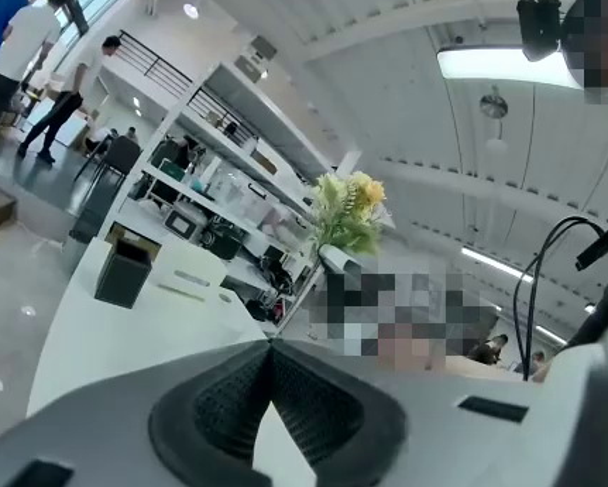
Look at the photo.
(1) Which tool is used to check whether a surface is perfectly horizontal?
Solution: A spirit level
(2) depth check: pixel x=123, y=167 beyond the flowers at pixel x=350, y=206?
Solution: yes
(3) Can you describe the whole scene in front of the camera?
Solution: The camera looks out at a tilted angle over a pale work surface in a large, bright indoor space with a white ceiling and long lights. Shelves full of assorted equipment stand beyond the surface, and people can be seen in the background. Part of the view is blurred into blocks, and dark gripper parts fill the bottom edge.
(4) Is pixel x=256, y=179 less than 3.4 metres away from where the picture was taken?
Solution: yes
(5) How far would I have to move to get from the flowers at pixel x=350, y=206 to pixel x=212, y=134 in a straight line?
Solution: ~1.2 metres
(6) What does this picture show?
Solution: It shows a tilted wide-angle view of a busy indoor workspace, with a pale table, crowded shelves and people in the background, seen from just behind a dark gripper.
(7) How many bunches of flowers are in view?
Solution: There is one bunch of flowers.
